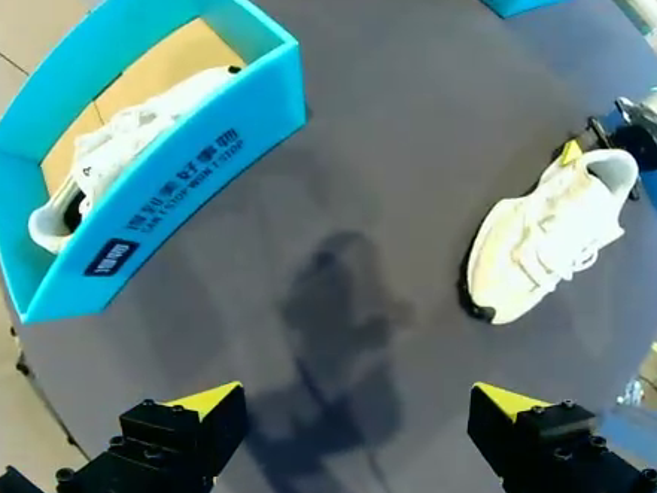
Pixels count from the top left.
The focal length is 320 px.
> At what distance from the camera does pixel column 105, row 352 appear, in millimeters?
Roughly 330 millimeters
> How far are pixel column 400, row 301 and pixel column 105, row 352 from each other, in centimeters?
Roughly 39.2 centimeters
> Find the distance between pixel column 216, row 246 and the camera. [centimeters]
Roughly 34.2 centimeters
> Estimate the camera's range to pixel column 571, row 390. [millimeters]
Roughly 321 millimeters
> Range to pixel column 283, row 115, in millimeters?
Roughly 307 millimeters
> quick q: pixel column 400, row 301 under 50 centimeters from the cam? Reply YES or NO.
YES
